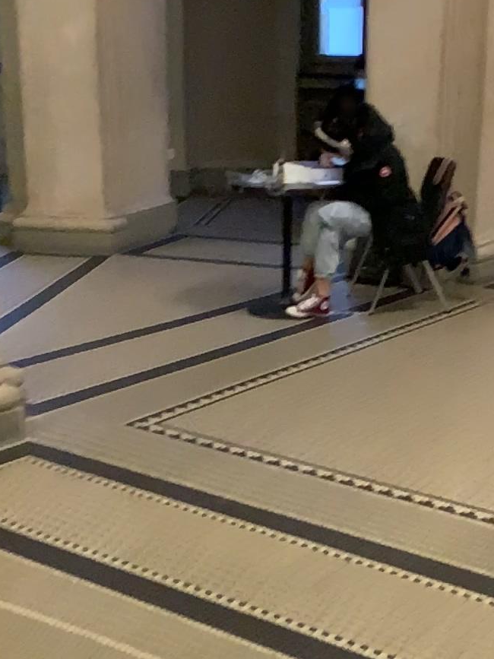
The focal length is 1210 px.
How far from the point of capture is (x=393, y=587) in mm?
3362

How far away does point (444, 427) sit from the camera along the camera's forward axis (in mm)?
4672

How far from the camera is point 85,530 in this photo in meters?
3.75

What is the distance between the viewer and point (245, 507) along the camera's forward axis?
3926mm
